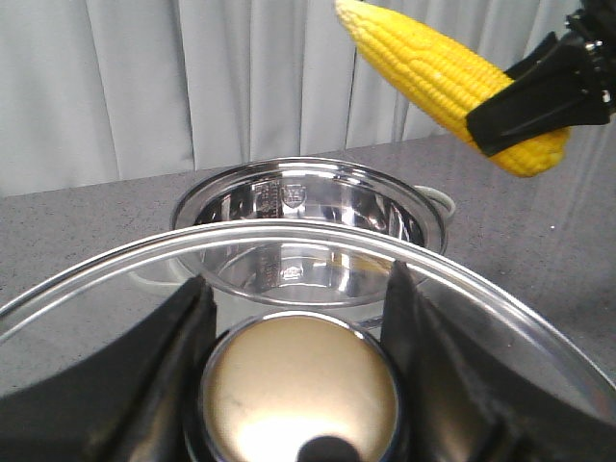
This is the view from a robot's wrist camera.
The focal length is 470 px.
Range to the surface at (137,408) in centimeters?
7.0 centimeters
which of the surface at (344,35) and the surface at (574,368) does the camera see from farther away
the surface at (344,35)
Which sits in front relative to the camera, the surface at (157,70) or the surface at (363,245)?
the surface at (363,245)
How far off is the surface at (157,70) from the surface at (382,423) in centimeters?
67.7 centimeters
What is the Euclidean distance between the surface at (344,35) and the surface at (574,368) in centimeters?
68.9 centimeters
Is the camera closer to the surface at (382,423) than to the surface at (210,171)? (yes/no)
yes
